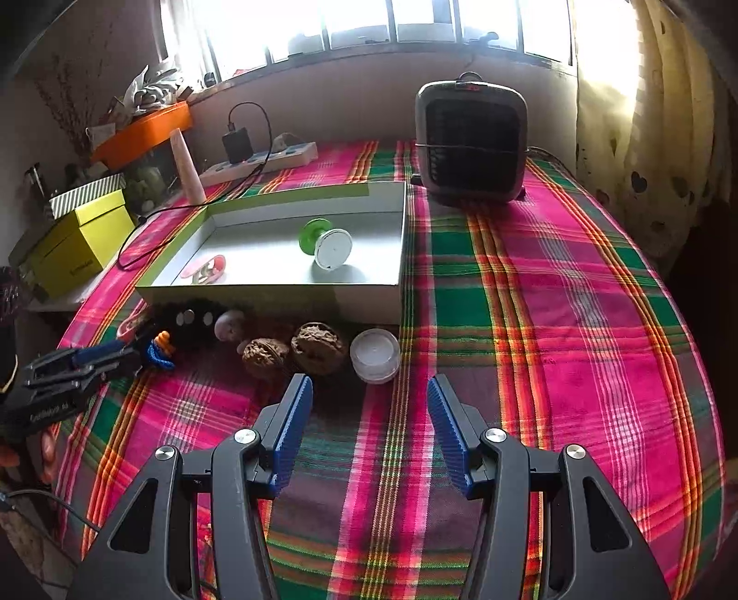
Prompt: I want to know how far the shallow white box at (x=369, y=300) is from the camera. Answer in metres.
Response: Approximately 0.167 m.

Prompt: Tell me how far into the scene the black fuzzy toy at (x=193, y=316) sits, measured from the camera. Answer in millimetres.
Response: Approximately 178 mm.

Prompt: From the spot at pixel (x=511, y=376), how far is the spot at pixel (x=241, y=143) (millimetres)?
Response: Approximately 570 mm.

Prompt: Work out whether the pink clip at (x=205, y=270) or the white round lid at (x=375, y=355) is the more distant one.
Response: The pink clip.

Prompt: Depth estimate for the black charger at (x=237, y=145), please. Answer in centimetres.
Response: Approximately 44.1 cm.

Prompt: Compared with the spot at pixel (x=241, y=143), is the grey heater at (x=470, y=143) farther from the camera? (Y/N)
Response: N.

